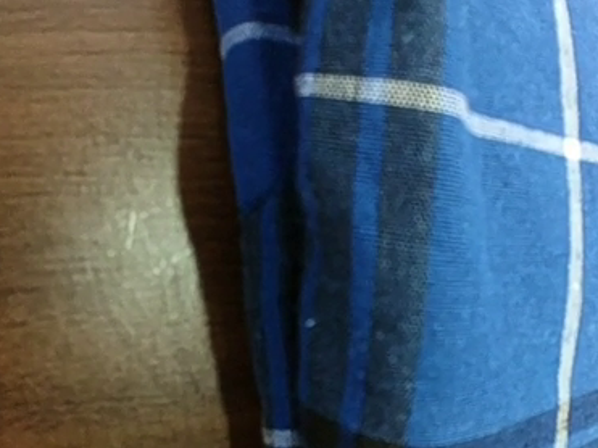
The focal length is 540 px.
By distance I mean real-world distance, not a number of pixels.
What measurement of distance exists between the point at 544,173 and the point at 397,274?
0.125 ft

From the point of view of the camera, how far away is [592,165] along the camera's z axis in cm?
9.6

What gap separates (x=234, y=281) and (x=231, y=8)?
47mm

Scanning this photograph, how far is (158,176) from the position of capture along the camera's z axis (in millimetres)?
88

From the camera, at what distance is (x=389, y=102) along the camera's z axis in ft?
0.232

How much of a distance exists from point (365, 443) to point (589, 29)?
95 mm

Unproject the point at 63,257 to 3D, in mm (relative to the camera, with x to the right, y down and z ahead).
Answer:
(-37, 4, 80)

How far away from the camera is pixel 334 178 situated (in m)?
0.072

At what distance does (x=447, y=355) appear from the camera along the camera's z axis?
71 mm

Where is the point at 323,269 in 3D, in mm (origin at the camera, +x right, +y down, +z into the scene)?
(3, 6, 74)

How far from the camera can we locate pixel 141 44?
8.8 centimetres

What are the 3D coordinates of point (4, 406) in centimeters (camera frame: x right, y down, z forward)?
(-4.6, 2.7, 7.3)

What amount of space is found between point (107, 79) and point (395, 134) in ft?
0.159

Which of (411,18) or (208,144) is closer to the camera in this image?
(411,18)

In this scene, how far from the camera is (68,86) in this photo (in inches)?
3.23

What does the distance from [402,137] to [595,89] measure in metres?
0.058

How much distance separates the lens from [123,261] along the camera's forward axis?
0.084 metres

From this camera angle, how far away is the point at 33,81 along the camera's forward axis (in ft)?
0.261

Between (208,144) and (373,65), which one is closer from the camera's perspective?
(373,65)
